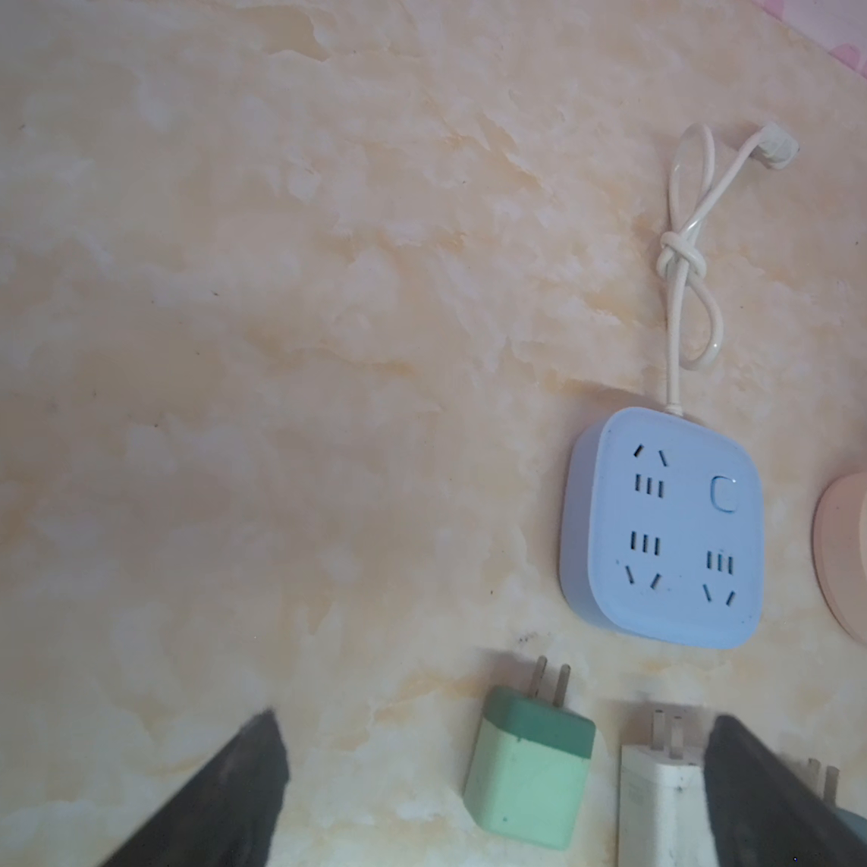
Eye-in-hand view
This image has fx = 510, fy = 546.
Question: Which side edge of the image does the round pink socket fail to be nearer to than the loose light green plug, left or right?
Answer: Left

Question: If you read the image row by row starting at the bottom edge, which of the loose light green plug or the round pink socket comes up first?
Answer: The loose light green plug

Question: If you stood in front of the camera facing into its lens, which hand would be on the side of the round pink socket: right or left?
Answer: Left

